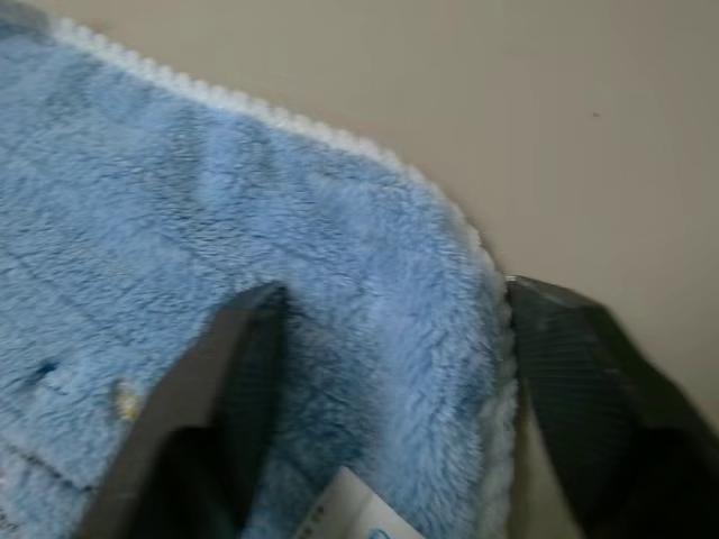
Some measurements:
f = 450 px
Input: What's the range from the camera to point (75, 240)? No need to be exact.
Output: roughly 11 centimeters
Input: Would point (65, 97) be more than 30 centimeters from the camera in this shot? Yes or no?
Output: no
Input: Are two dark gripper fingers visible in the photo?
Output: Yes, two are visible.
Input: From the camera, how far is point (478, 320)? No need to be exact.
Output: roughly 9 centimeters
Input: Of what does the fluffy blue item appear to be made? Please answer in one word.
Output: Fabric
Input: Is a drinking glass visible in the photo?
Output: No, there is no drinking glass visible in the photo.
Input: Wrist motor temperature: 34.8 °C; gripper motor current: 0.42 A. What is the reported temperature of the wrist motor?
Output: The reported temperature of the wrist motor is 34.8 °C.
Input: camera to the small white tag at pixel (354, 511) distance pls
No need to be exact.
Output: roughly 8 centimeters
